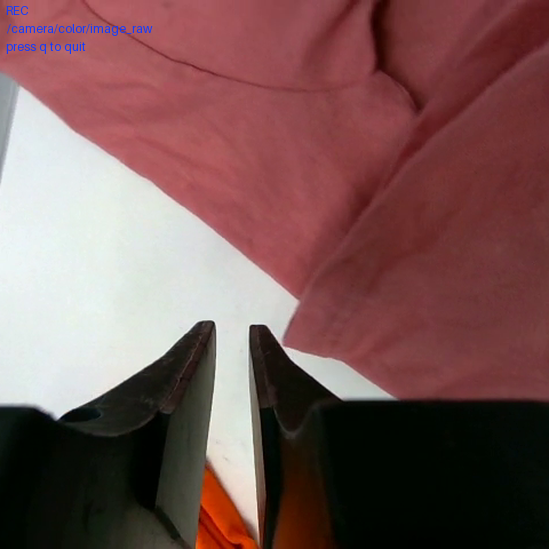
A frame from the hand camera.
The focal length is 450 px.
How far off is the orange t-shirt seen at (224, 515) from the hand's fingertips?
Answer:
Close to 8 inches.
